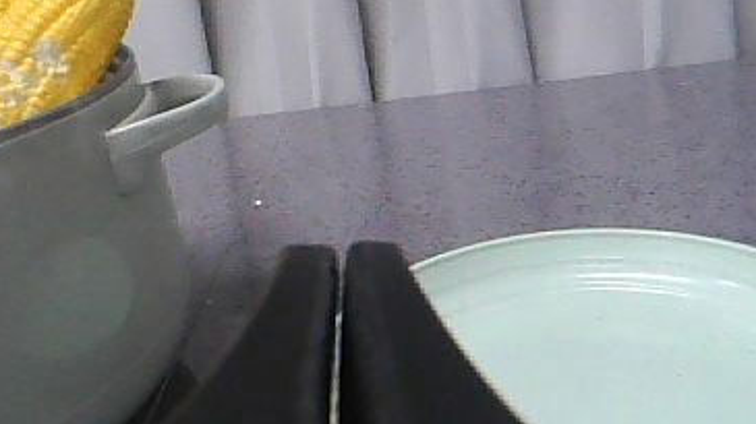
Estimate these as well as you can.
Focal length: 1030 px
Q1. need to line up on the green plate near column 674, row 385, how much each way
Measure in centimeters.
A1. 11.8 right / 16.6 down

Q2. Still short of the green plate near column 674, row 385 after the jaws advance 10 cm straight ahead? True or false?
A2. true

